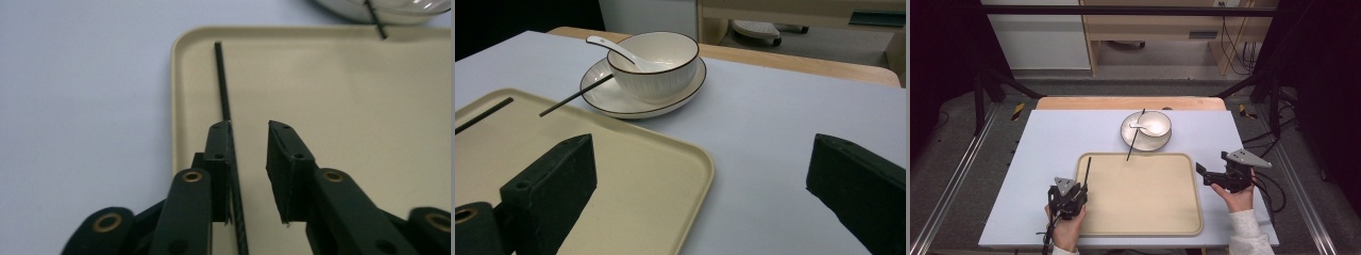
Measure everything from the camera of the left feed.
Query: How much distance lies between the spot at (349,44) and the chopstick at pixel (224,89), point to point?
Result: 14.3 centimetres
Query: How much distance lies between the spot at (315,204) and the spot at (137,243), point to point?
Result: 5.1 centimetres
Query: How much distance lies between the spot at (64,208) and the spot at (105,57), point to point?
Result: 12.1 centimetres
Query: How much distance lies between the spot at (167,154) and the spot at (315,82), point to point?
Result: 13.0 centimetres
